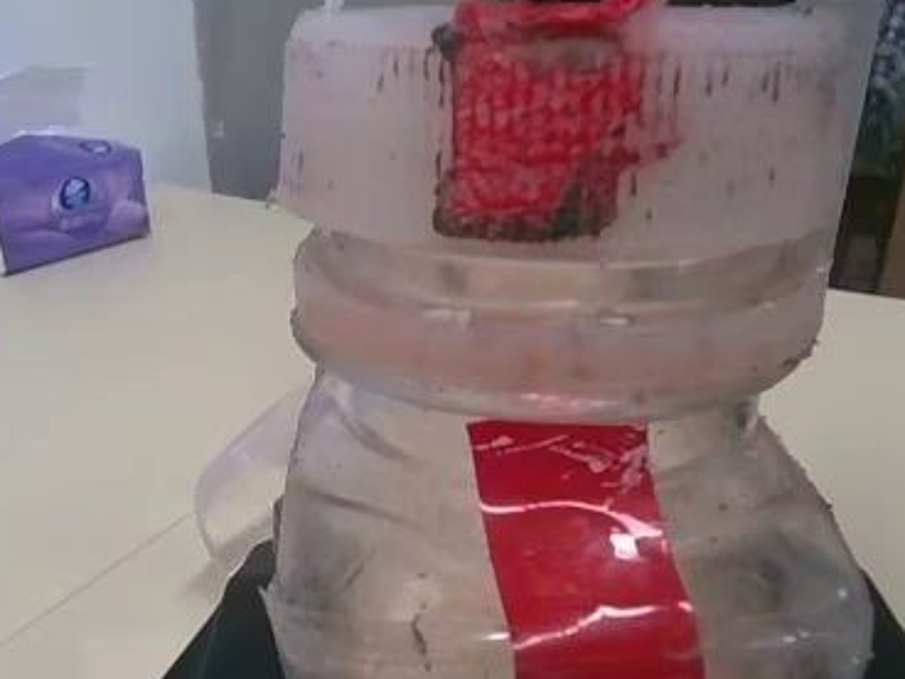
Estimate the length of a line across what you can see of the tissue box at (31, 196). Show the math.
Physical size ≈ 7.9 cm
Edges: (19, 139), (46, 261)
Apparent size = sqrt((46 - 19)^2 + (261 - 139)^2) = 125 px
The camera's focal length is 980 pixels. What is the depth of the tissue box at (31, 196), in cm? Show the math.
Depth = focal length * physical size / apparent size = 980 * 7.9 / 125 = 61.9 cm
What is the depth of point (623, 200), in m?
0.06
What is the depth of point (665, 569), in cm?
6.1
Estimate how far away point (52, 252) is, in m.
0.62
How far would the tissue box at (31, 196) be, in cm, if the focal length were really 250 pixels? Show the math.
Depth = focal length * physical size / apparent size = 250 * 7.9 / 125 = 15.8 cm
